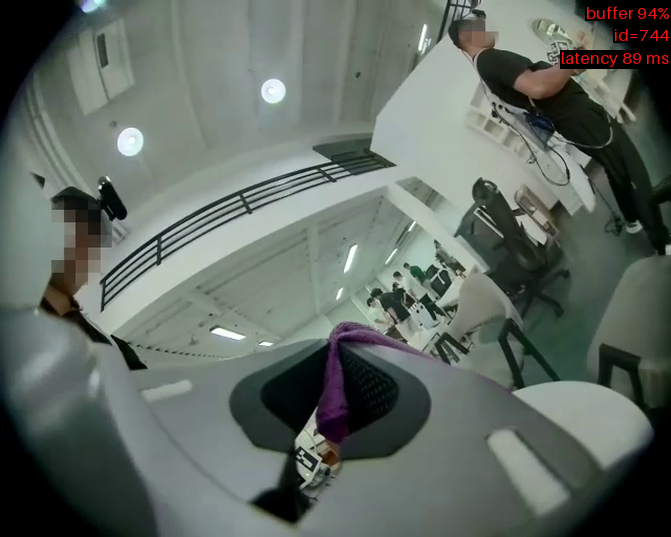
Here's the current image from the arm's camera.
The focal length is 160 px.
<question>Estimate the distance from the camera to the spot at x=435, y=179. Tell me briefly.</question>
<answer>About 2.59 m.</answer>
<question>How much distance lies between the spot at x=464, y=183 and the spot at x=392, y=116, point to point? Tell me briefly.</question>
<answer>Around 1.99 m.</answer>
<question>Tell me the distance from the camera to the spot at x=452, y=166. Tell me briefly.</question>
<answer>Roughly 2.18 m from the viewpoint.</answer>
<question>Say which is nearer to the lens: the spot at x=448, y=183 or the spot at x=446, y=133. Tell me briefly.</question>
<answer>That would be the spot at x=446, y=133.</answer>
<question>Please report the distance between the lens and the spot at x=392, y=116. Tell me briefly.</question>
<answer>I'd say 2.52 m.</answer>
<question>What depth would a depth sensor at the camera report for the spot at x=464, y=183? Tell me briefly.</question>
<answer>Roughly 2.14 m from the viewpoint.</answer>
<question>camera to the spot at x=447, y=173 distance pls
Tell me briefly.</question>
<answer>Roughly 2.33 m.</answer>
